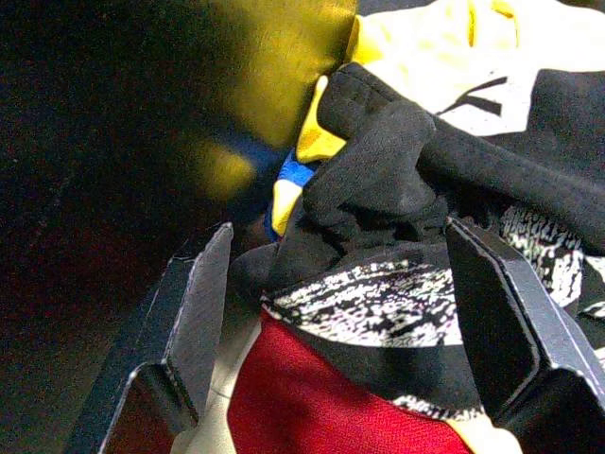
Prompt: What's the distance to the point at x=507, y=147 from the camera position (cm)? Reply in plain English.
Response: Measured from the camera, the point at x=507, y=147 is 14.5 centimeters away.

Prompt: Can you tell how far the point at x=385, y=427 is from the camera (cm)? Reply in plain English.
Response: Measured from the camera, the point at x=385, y=427 is 16.9 centimeters away.

Prompt: Camera-to-point at x=580, y=370 range (cm)? Reply in plain English.
Response: Looking through the camera, the point at x=580, y=370 is about 6.2 centimeters away.

